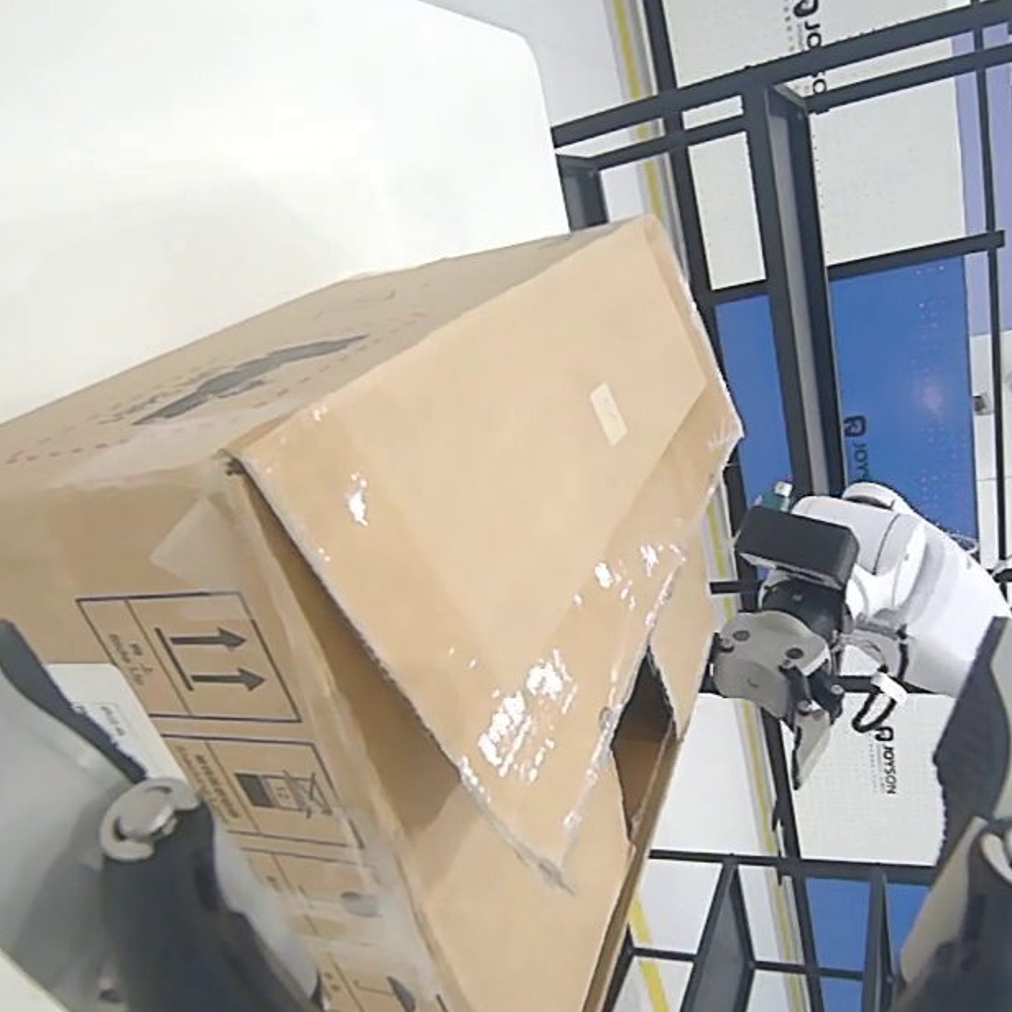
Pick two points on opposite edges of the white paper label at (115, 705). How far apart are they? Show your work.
Actual span ≈ 3.2 cm
Edges: (71, 664), (178, 764)
Apparent span = √((178 − 71)² + (764 − 664)²) = 146 px
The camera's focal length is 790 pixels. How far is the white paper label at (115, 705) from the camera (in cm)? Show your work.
Depth = focal length × actual span ÷ apparent span = 790 × 3.2 ÷ 146 = 17.3 cm
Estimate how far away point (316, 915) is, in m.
0.19
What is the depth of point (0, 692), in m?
0.09
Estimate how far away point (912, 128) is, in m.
2.50
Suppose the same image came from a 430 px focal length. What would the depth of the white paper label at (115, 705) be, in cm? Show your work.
Depth = focal length × actual span ÷ apparent span = 430 × 3.2 ÷ 146 = 9.4 cm
